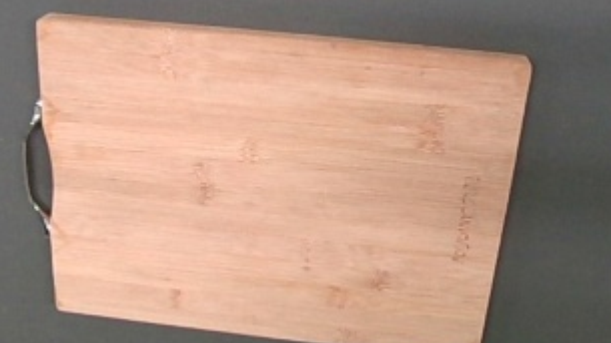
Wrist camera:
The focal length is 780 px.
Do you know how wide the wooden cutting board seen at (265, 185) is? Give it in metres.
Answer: roughly 0.325 metres
